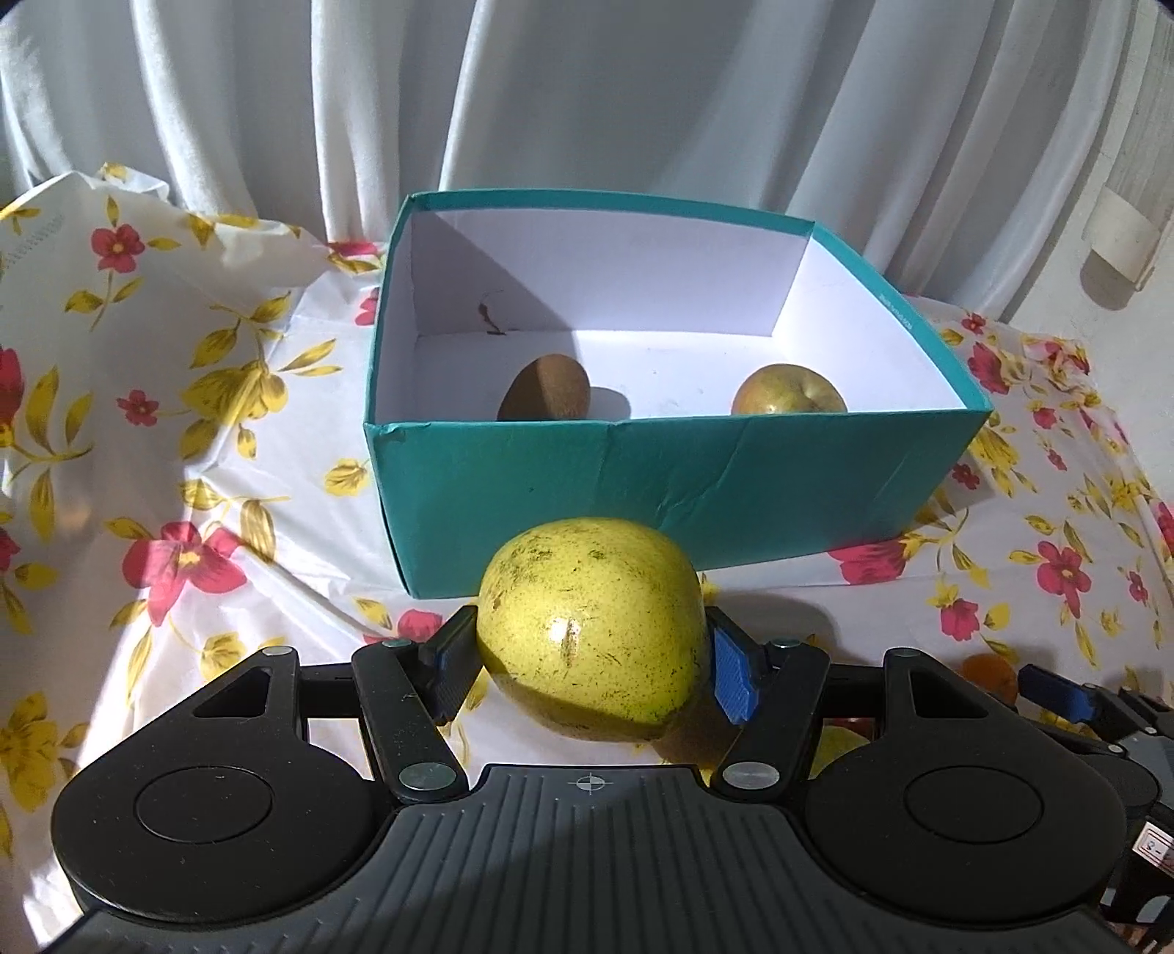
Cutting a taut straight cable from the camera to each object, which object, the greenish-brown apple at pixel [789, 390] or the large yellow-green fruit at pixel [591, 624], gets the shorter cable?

the large yellow-green fruit

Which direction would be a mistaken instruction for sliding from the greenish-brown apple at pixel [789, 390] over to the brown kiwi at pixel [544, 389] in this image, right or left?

right

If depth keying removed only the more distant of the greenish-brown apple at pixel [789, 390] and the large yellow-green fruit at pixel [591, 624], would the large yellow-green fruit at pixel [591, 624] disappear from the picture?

no

